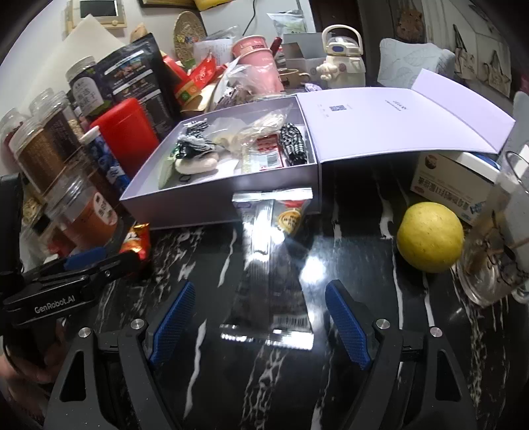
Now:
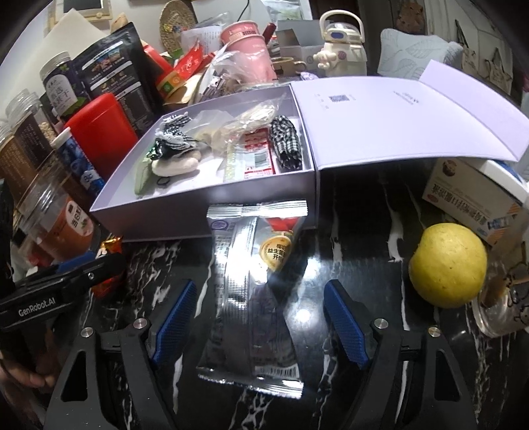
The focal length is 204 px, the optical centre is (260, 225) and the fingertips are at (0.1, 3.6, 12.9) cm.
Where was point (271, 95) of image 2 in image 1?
[280, 105]
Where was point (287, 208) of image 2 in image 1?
[297, 193]
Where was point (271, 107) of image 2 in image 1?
[280, 116]
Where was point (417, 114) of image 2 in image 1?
[406, 118]
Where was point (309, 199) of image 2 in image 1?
[314, 187]
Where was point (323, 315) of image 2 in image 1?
[327, 282]
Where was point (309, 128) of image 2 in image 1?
[313, 133]
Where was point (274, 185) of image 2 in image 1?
[286, 175]
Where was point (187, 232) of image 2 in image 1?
[209, 219]
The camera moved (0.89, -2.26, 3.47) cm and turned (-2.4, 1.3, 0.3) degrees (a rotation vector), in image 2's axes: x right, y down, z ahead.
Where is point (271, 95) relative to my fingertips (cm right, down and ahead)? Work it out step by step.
In image 1: (280, 105)
Lens distortion: too large to triangulate
Depth: about 26.1 cm
Right of the camera: about 1.7 cm
Down from the camera: about -19.5 cm
From the fingertips = (right, down, depth) - fingertips = (1.7, -19.5, 26.1) - (0.1, 3.6, 12.9) = (1.6, -23.1, 13.2) cm
Would closing now pinch that exact spot? no
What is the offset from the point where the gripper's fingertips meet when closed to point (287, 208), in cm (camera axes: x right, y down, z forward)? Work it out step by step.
In image 1: (297, 193)
Lens distortion: small
Corrected for the turn = (297, 193) rotated by (2.4, -1.3, -0.3) degrees = (292, 184)
Shift in y = 184 - 208 = -24 px
Pixels from centre = 184 - 225 = -41 px
Depth = (focal length * move down - pixels from centre * move ahead) / shift = (204 * (-2.26) - (-41) * 3.47) / (-24) = (-461.04 - (-142.27)) / (-24) = -318.77 / (-24) = 13.3 cm
Right of the camera = (x - centre x) * depth / focal length = (287 - 260) * 13.3 / 204 = 1.8 cm
Down from the camera = (y - centre y) * depth / focal length = (208 - 225) * 13.3 / 204 = -1.1 cm
From the fingertips = (right, down, depth) - fingertips = (1.8, -1.1, 13.3) - (0.1, 3.6, 12.9) = (1.7, -4.7, 0.4) cm
Would closing now pinch that exact spot? no
